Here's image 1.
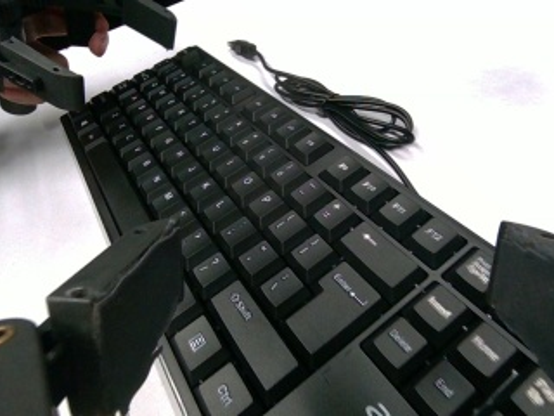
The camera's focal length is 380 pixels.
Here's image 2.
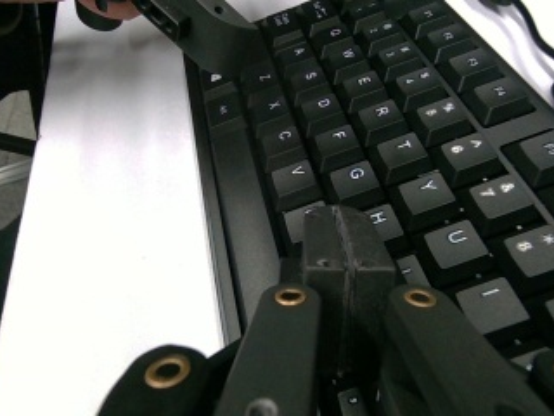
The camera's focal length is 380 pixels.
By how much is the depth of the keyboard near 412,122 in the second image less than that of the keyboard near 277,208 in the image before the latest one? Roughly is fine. 0.04 m
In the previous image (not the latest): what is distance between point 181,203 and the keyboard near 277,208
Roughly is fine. 0.05 m
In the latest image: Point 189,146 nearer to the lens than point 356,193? no
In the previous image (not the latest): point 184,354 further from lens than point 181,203 no
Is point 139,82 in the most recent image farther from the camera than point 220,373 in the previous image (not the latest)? yes
